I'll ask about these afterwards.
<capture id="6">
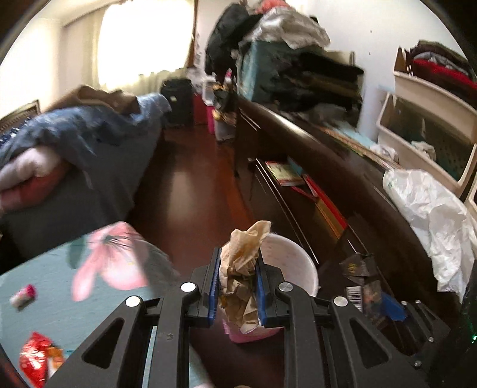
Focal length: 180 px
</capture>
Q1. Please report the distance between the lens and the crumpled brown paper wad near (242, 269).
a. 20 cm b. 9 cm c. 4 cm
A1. b. 9 cm

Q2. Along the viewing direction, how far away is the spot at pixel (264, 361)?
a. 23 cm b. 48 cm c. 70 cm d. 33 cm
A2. b. 48 cm

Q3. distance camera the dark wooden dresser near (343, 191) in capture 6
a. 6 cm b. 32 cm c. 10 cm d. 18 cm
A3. b. 32 cm

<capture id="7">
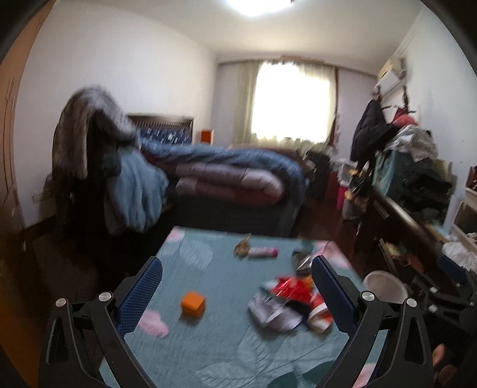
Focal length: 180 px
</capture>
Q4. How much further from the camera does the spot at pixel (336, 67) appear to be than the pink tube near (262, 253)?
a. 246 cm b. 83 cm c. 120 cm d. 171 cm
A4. d. 171 cm

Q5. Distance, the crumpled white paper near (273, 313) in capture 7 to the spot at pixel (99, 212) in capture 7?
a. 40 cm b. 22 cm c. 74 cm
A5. c. 74 cm

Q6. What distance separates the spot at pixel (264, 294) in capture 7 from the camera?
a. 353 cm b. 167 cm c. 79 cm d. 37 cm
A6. d. 37 cm

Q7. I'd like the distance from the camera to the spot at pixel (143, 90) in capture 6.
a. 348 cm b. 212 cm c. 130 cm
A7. b. 212 cm

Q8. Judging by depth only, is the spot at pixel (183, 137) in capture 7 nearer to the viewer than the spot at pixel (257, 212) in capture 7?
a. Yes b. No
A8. b. No

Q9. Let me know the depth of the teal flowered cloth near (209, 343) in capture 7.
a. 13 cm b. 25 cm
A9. b. 25 cm

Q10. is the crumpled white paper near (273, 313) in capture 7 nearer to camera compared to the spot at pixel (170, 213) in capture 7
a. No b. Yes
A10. b. Yes

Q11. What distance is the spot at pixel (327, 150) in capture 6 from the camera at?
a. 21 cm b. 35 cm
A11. b. 35 cm

